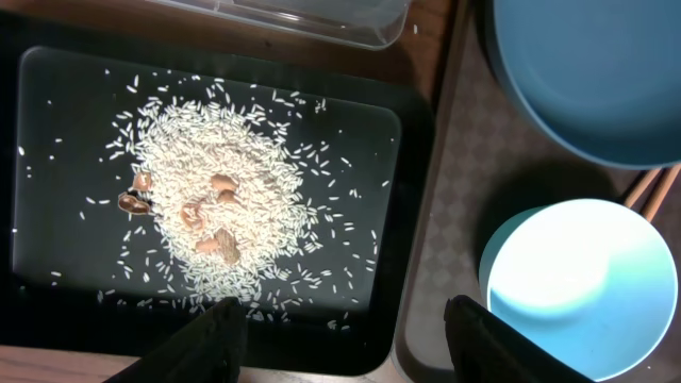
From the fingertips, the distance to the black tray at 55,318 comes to 234mm.
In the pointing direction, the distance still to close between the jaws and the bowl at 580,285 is 132mm.
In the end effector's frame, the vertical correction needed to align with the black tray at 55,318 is 102mm down.
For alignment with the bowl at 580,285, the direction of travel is right.
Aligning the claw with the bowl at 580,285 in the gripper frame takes 181mm right and 106mm down.
